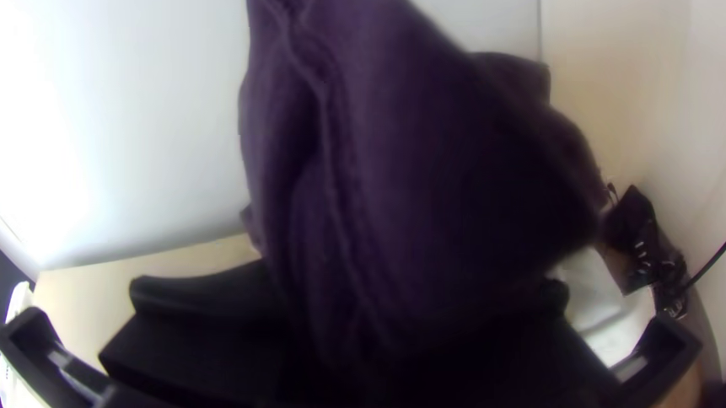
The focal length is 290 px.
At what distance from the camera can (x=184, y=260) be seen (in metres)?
0.432

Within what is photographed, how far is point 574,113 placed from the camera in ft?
1.652

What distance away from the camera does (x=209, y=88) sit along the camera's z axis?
37.1 centimetres

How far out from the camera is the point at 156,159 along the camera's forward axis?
0.435 meters

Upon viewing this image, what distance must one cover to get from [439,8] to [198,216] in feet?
1.967

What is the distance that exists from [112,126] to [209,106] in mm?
215

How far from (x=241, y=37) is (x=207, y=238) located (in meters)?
0.458

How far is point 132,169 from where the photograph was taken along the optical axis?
1.429 feet

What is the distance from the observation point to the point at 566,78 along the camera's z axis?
455mm

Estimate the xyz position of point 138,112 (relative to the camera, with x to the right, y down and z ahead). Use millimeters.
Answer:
(-380, -141, 363)

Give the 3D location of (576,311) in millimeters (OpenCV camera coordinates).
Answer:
(268, 146, 274)

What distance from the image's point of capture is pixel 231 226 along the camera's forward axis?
1.908 feet

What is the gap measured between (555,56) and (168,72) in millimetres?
695

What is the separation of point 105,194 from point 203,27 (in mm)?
459

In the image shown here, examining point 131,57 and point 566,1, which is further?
point 566,1

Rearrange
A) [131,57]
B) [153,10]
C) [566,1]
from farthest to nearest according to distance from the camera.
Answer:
1. [566,1]
2. [131,57]
3. [153,10]

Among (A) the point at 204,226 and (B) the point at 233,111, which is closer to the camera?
(B) the point at 233,111

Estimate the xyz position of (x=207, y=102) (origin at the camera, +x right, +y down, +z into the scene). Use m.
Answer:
(-0.245, -0.153, 0.385)

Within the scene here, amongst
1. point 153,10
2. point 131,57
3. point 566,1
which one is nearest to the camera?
point 153,10

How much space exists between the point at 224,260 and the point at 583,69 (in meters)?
0.788

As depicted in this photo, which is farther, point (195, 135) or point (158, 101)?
point (195, 135)

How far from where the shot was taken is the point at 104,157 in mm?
401

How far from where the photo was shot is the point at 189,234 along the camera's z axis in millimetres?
582
